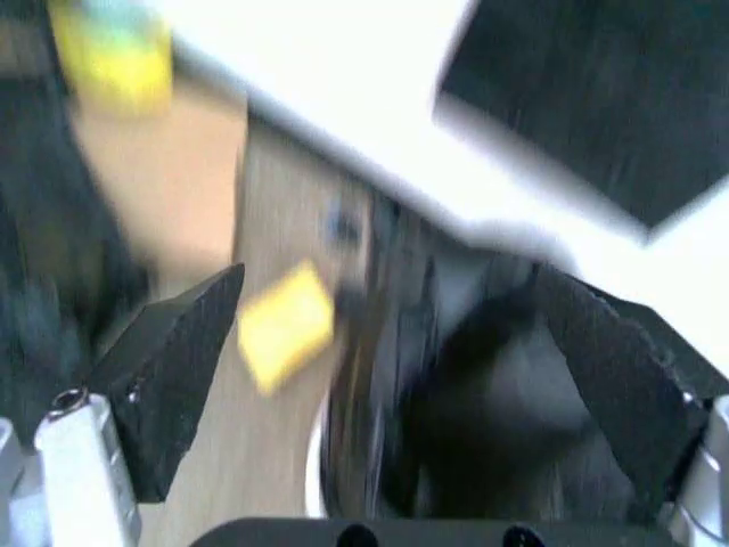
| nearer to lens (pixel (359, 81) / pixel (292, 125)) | Pixel (359, 81) |
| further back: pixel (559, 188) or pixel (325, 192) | Pixel (325, 192) |
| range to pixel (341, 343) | 0.51m |
